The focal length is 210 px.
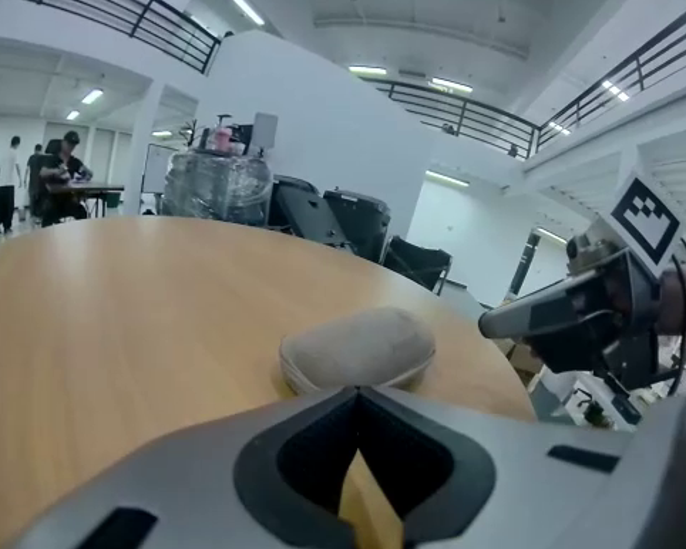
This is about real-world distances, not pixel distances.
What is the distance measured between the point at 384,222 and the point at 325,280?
1.386 metres

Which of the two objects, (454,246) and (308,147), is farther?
(454,246)

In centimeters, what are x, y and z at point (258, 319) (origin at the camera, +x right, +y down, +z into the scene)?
(-9.7, 5.1, 23.4)

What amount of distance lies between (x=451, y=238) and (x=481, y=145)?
2.045 meters

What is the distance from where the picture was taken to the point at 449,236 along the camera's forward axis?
14.758ft

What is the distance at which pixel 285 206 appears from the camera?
91.5cm

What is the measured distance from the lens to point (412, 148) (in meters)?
2.150

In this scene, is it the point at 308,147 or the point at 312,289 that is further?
the point at 308,147

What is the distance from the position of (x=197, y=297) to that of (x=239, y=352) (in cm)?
11.0

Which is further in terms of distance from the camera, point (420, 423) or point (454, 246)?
point (454, 246)

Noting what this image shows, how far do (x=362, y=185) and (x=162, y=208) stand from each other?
1904 millimetres

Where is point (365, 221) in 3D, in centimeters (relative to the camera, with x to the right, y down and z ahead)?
(16.6, -40.7, 159.9)

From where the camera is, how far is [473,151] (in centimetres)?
317.0

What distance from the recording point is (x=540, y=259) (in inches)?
166.71

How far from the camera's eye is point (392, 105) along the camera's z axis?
6.727ft

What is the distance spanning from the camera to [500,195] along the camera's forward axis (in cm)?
397.1

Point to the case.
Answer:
(359, 349)

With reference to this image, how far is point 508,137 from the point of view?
2978 mm
